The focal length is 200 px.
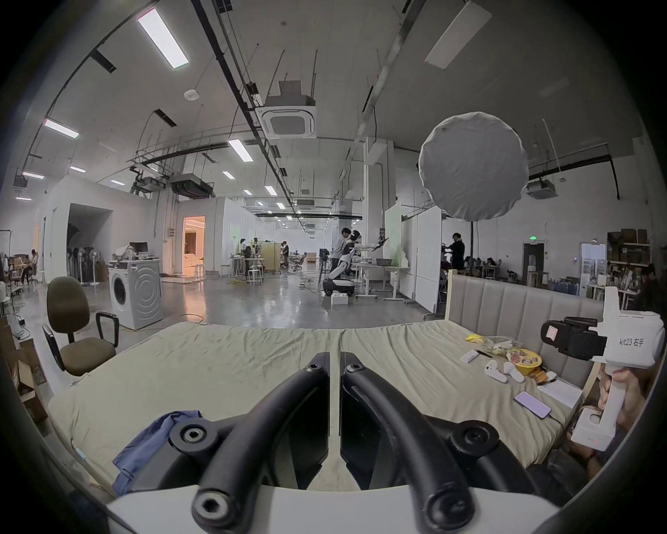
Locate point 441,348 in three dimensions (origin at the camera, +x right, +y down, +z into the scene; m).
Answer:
(0.562, 0.425, 0.886)

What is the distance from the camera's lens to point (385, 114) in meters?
4.255

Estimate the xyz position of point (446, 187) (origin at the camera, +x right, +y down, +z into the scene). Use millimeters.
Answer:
(811, -580, 1207)

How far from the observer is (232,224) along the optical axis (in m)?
6.653

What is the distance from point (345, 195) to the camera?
733.1 centimetres

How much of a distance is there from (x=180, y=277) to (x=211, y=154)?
4477 millimetres

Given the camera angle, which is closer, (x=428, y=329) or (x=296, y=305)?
(x=428, y=329)

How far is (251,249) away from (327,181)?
13.494 feet

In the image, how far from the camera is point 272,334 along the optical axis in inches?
41.83

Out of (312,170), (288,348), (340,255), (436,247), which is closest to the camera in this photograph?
(288,348)

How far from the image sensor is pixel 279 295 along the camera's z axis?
4349mm

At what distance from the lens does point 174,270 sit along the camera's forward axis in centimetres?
573.3

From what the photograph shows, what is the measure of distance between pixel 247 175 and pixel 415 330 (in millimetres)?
8044

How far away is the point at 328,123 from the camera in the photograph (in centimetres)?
506.3

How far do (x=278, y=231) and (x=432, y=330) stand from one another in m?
6.822

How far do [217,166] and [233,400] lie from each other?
8.277 meters

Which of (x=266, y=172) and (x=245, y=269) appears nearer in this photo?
(x=245, y=269)

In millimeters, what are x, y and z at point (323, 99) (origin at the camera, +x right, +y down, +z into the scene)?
(-268, -4430, 3967)

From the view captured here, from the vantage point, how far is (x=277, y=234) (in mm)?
7167

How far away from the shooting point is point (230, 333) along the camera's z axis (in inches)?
40.11

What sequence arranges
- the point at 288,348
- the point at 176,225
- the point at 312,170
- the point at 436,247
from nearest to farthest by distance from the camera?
the point at 288,348, the point at 436,247, the point at 176,225, the point at 312,170

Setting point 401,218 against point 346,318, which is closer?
point 346,318

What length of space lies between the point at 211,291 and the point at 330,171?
6211 millimetres
